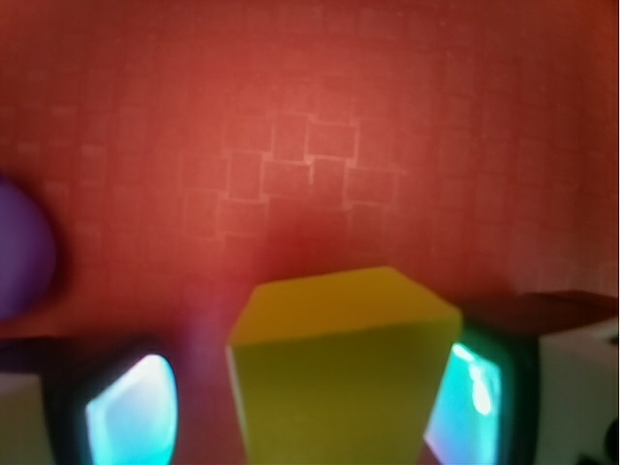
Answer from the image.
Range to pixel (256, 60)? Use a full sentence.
Along the camera's viewing axis, pixel (256, 60) is 6.4 cm out.

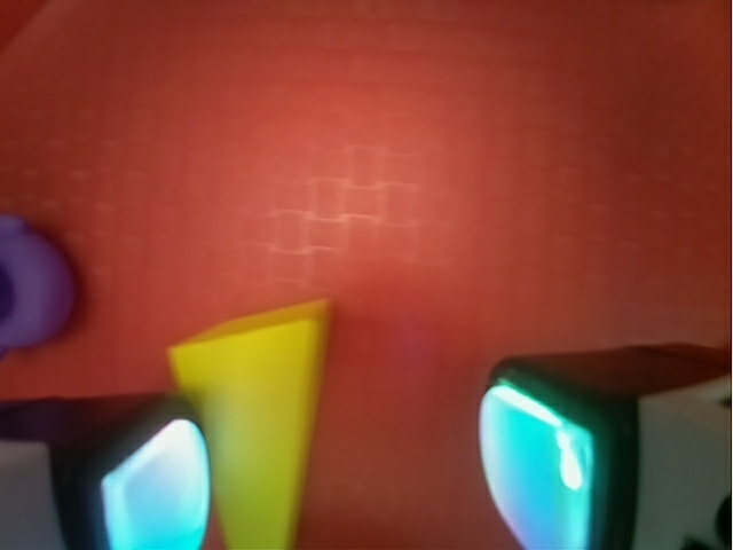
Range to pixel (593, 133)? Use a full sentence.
Along the camera's viewing axis, pixel (593, 133) is 9.0 cm out.

